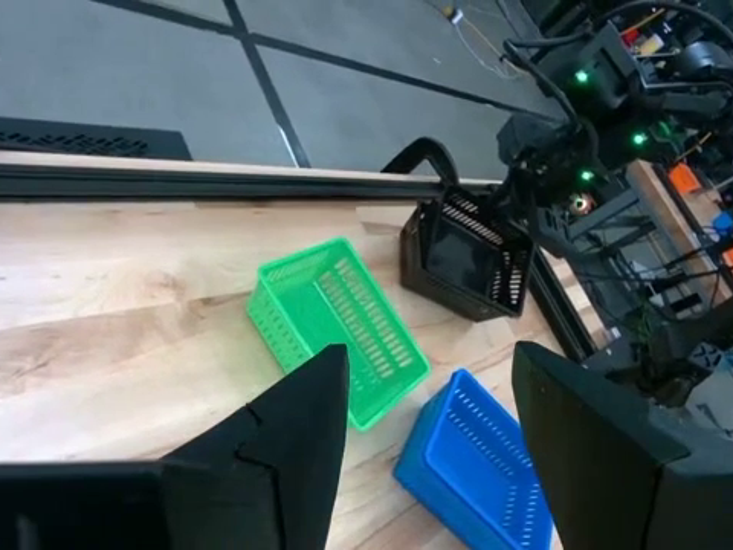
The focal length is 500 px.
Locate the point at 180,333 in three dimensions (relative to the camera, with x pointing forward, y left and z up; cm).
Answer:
(38.6, 14.3, -4.6)

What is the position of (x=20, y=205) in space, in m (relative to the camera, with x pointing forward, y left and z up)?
(0.359, 0.246, 0.049)

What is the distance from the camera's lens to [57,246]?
0.361 meters

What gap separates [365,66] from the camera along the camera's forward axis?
2672mm

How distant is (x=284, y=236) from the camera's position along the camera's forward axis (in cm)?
50.5

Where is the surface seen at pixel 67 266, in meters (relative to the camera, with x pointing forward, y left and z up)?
(0.358, 0.212, 0.006)

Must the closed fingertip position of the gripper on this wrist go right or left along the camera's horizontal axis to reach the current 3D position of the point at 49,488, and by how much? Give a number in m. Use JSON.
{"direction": "left", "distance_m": 0.037}

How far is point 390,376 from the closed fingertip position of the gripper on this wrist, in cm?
37.5

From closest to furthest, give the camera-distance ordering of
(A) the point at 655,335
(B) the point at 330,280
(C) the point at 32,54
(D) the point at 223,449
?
(D) the point at 223,449, (B) the point at 330,280, (A) the point at 655,335, (C) the point at 32,54

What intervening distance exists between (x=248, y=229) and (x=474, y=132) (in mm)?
2990

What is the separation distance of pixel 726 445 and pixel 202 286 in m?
0.402

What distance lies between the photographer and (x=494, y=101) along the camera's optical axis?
3698 millimetres

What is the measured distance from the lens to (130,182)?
0.413m

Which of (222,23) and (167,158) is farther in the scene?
(222,23)

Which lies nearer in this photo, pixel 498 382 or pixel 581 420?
pixel 581 420

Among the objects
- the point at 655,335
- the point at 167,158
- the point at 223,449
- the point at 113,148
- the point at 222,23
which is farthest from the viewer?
the point at 222,23

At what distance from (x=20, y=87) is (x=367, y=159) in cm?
129.6

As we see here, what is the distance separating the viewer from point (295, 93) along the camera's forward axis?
7.010 ft

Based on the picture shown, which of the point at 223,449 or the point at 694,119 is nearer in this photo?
the point at 223,449

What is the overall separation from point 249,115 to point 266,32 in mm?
593

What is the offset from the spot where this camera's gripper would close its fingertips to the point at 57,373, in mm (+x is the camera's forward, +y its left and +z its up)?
(213, 213, -43)

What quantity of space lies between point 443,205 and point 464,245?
0.067 meters

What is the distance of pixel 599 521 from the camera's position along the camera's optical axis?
7.0 centimetres

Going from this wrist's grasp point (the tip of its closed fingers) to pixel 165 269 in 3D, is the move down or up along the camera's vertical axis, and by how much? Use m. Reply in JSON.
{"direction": "up", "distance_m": 0.024}

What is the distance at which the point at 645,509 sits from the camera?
0.059m

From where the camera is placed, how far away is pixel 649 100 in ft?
1.399

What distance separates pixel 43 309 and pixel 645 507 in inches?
14.65
